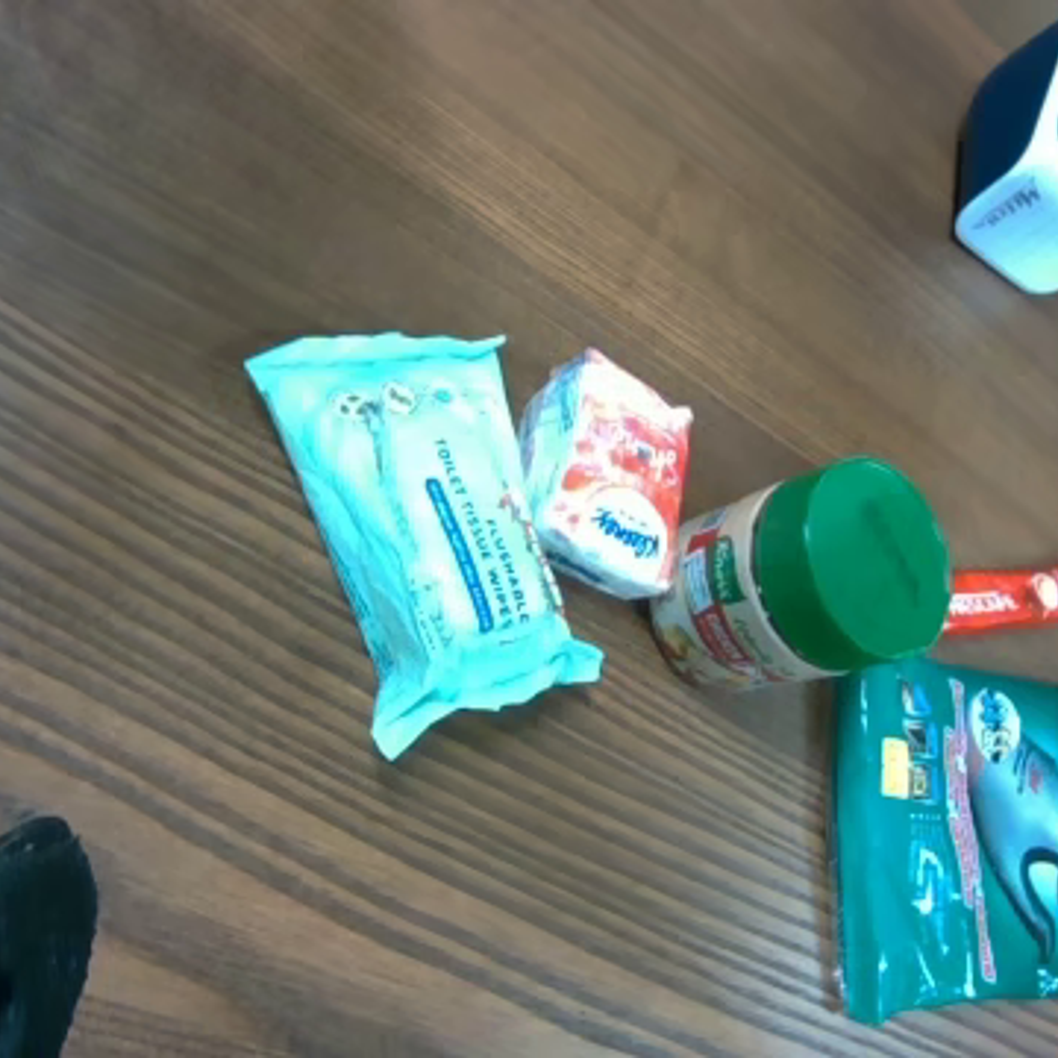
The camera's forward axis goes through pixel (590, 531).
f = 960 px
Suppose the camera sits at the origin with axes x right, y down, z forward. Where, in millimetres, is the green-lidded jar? 66, 16, 283
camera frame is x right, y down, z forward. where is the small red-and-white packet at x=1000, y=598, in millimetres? 194, 31, 445
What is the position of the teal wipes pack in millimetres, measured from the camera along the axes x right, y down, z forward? -60, -39, 285
